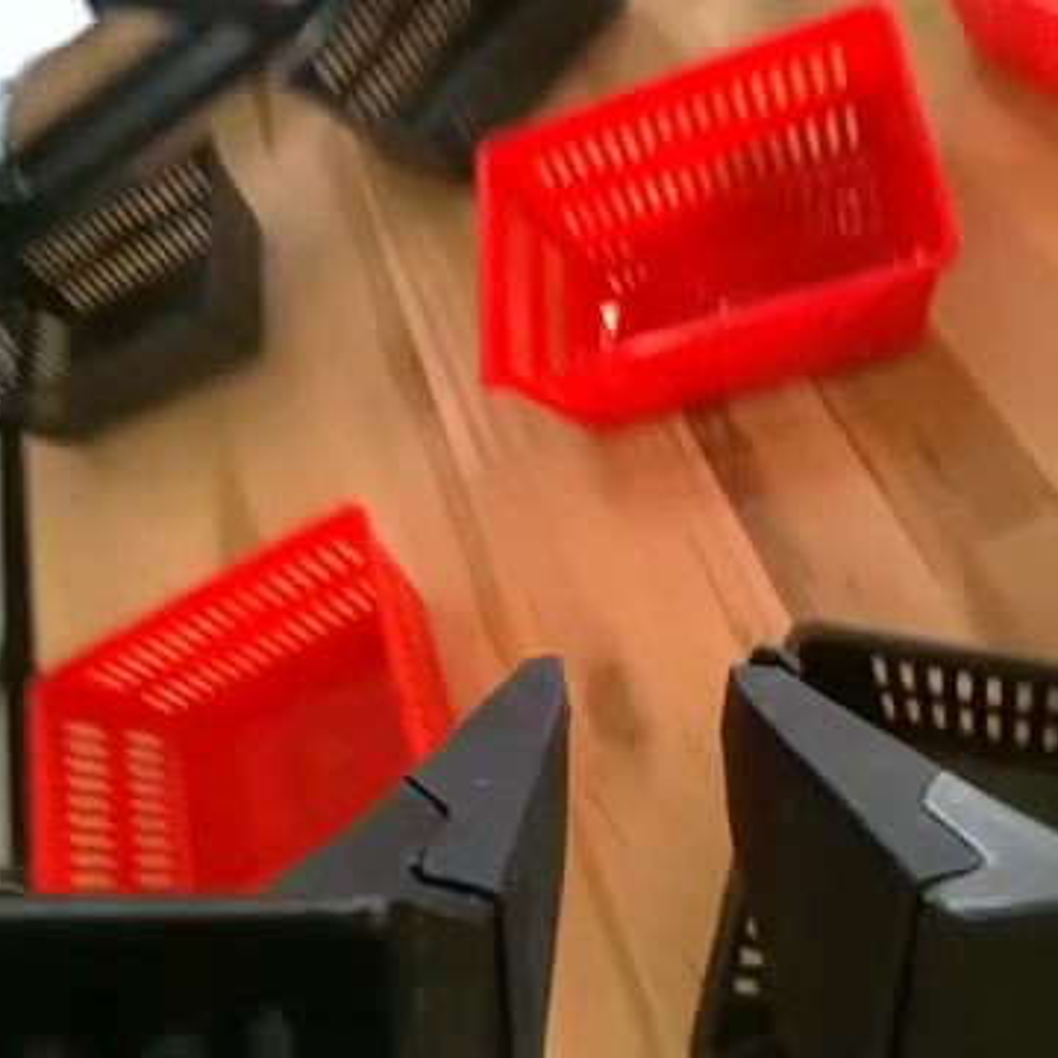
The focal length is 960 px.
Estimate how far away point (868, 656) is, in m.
0.244
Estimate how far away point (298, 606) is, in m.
0.355
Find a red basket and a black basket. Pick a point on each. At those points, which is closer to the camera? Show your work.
Red basket: pixel (721, 239), depth ≈ 37.6 cm
Black basket: pixel (119, 310), depth ≈ 51.6 cm
Depths: 37.6 < 51.6
Answer: red basket
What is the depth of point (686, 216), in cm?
38.6
